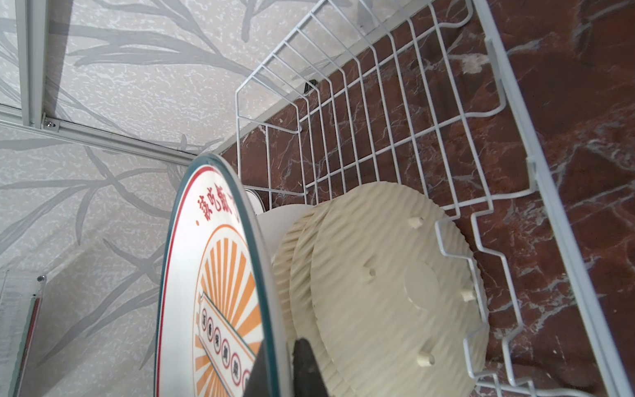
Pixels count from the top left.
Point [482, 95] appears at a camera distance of 12.3in.
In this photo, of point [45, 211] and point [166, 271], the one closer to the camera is point [166, 271].
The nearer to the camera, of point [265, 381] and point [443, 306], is point [265, 381].
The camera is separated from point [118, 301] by 24.5in.
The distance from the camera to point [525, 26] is 11.6in.
